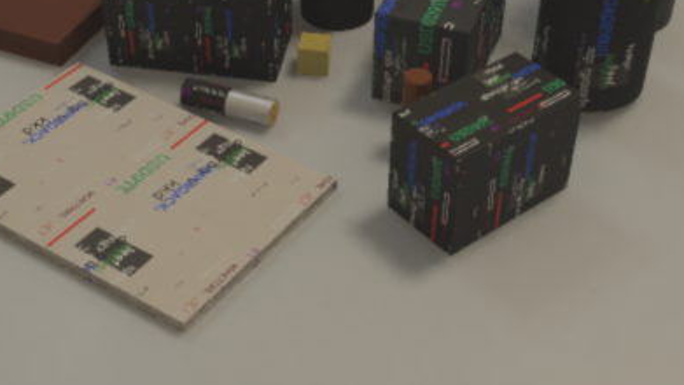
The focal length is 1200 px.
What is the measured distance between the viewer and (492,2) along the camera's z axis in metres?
0.89

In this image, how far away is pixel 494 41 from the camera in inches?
36.92

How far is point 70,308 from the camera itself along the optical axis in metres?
0.73

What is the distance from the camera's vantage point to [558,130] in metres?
0.77

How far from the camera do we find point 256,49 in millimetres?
891

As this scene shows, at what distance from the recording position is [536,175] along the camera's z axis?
0.79 meters

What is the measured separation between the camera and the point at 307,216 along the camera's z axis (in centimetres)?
79.6

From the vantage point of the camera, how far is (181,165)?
0.82 m

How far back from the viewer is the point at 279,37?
0.90 m

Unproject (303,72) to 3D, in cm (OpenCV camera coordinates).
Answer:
(-2.9, -9.1, 91.6)
